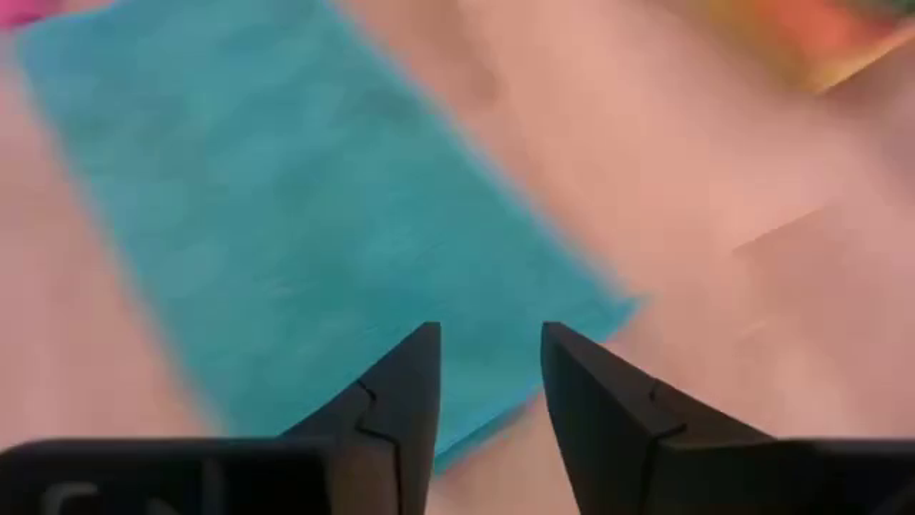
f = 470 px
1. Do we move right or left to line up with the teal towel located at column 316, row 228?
My answer: left.
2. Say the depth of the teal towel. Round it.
Around 20 cm.
